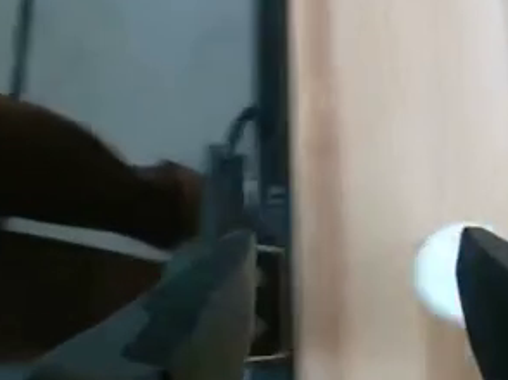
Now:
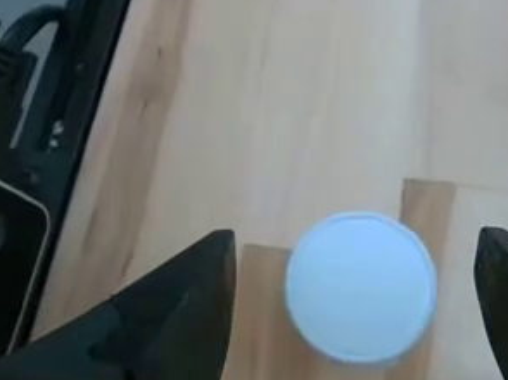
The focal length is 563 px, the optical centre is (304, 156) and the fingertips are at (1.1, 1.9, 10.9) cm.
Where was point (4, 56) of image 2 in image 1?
[229, 164]
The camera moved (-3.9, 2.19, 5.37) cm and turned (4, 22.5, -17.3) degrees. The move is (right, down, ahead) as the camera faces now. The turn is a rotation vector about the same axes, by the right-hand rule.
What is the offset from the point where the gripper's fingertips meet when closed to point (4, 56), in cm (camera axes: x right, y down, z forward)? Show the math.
In image 1: (229, 164)
Lens distortion: small
With the camera's turn undone = (229, 164) rotated by (-4, -22.5, 17.3) degrees = (-24, 144)
Shift in y = 144 - 56 = 88 px
Pixels from centre = 144 - 156 = -12 px
Depth = (focal length × move down - pixels from centre × move ahead) / shift = (563 × 2.19 - (-12) × 5.37) / 88 = (1232.97 - (-64.44)) / 88 = 1297.41 / 88 = 14.7 cm
Right of the camera = (x - centre x) × depth / focal length = (4 - 304) × 14.7 / 563 = -7.8 cm
Down from the camera = (y - centre y) × depth / focal length = (56 - 156) × 14.7 / 563 = -2.6 cm
Offset = (right, down, depth) - fingertips = (-7.8, -2.6, 14.7) - (1.1, 1.9, 10.9) = (-8.9, -4.5, 3.8) cm
Would closing now pinch that exact spot? no
